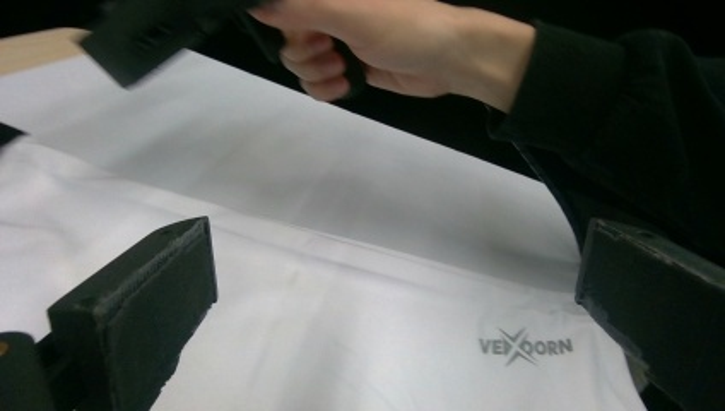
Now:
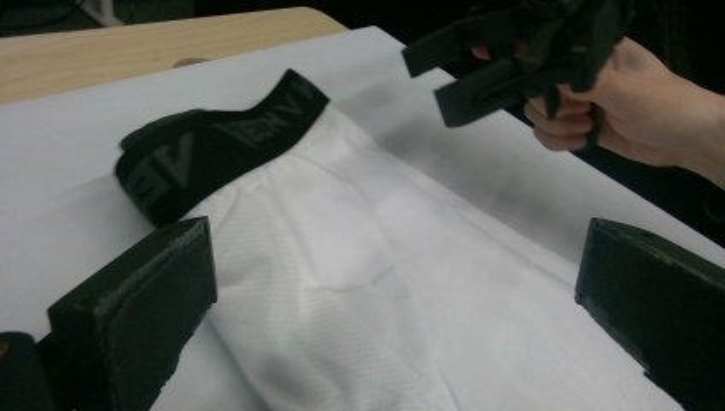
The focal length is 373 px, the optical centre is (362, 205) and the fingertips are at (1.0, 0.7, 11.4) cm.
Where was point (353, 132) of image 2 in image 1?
[60, 164]
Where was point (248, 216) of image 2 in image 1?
out of view
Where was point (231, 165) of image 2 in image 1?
out of view
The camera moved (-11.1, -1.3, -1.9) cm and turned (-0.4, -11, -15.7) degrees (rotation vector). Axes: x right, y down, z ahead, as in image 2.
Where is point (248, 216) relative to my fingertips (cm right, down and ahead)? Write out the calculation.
Match in image 1: out of view, so can't triangulate
Depth by eye ~ 16.8 cm
Right of the camera = (x - centre x) * depth / focal length = (248 - 362) * 16.8 / 373 = -5.1 cm
Down from the camera = (y - centre y) * depth / focal length = (216 - 205) * 16.8 / 373 = 0.5 cm
From the fingertips = (right, down, depth) - fingertips = (-5.1, 0.5, 16.8) - (1.0, 0.7, 11.4) = (-6.1, -0.2, 5.4) cm
Between the fingers? no
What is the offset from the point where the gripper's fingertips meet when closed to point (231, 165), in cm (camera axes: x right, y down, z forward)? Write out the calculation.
Match in image 1: out of view, so can't triangulate
Depth by eye ~ 17.2 cm
Right of the camera = (x - centre x) * depth / focal length = (231 - 362) * 17.2 / 373 = -6.0 cm
Down from the camera = (y - centre y) * depth / focal length = (165 - 205) * 17.2 / 373 = -1.8 cm
From the fingertips = (right, down, depth) - fingertips = (-6.0, -1.8, 17.2) - (1.0, 0.7, 11.4) = (-7.0, -2.5, 5.8) cm
Between the fingers? no
